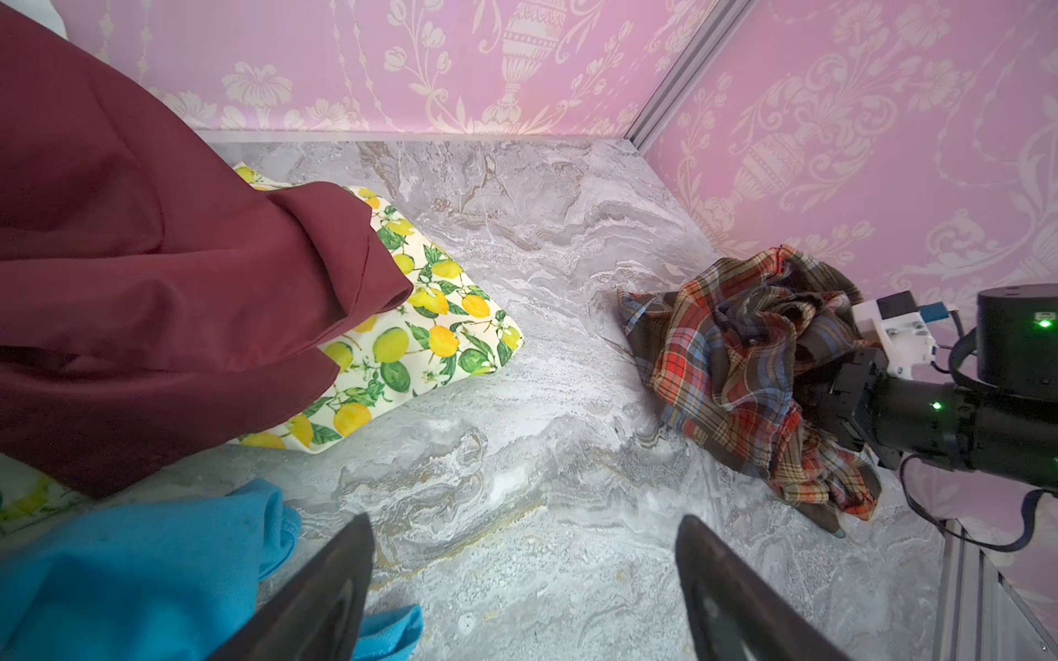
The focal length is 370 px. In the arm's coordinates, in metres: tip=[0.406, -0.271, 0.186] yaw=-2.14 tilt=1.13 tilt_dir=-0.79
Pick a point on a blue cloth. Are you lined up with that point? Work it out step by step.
Blue cloth: pixel (391, 632)
Going straight down, the gripper lands at: (400, 577)
Offset right in the image ≈ -0.002 m
Offset up in the image ≈ -0.024 m
Image right, in the arm's axes = (cos(yaw), sin(yaw)) = (cos(-2.14), sin(-2.14)) = (-0.539, -0.842)
Image up, in the arm's axes = (-sin(yaw), cos(yaw)) = (0.842, -0.539)
Move = offset right * image right + offset up * image up = -0.002 * (-0.539, -0.842) + (-0.024) * (0.842, -0.539) = (-0.019, 0.015) m
New position = tip + move = (0.406, -0.271) + (-0.019, 0.015) = (0.387, -0.256) m
Length of the move = sqrt((-0.019)^2 + 0.015^2) = 0.024 m
Lined up (within 0.02 m)? 0.024 >= 0.02, so no
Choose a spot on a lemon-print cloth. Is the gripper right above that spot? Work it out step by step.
Lemon-print cloth: pixel (449, 336)
Going straight down, the gripper lands at: (400, 577)
Offset right in the image ≈ 0.003 m
Offset up in the image ≈ 0.135 m
Image right, in the arm's axes = (cos(yaw), sin(yaw)) = (cos(-2.14), sin(-2.14)) = (-0.539, -0.842)
Image up, in the arm's axes = (-sin(yaw), cos(yaw)) = (0.842, -0.539)
Move = offset right * image right + offset up * image up = 0.003 * (-0.539, -0.842) + 0.135 * (0.842, -0.539) = (0.112, -0.075) m
New position = tip + move = (0.406, -0.271) + (0.112, -0.075) = (0.518, -0.346) m
Length of the move = sqrt(0.112^2 + (-0.075)^2) = 0.135 m
Lined up (within 0.02 m)? 0.135 >= 0.02, so no
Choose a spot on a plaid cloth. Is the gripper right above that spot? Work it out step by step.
Plaid cloth: pixel (725, 338)
Going straight down, the gripper lands at: (400, 577)
Offset right in the image ≈ 0.269 m
Offset up in the image ≈ 0.186 m
Image right, in the arm's axes = (cos(yaw), sin(yaw)) = (cos(-2.14), sin(-2.14)) = (-0.539, -0.842)
Image up, in the arm's axes = (-sin(yaw), cos(yaw)) = (0.842, -0.539)
Move = offset right * image right + offset up * image up = 0.269 * (-0.539, -0.842) + 0.186 * (0.842, -0.539) = (0.012, -0.327) m
New position = tip + move = (0.406, -0.271) + (0.012, -0.327) = (0.418, -0.598) m
Length of the move = sqrt(0.012^2 + (-0.327)^2) = 0.327 m
Lined up (within 0.02 m)? 0.327 >= 0.02, so no
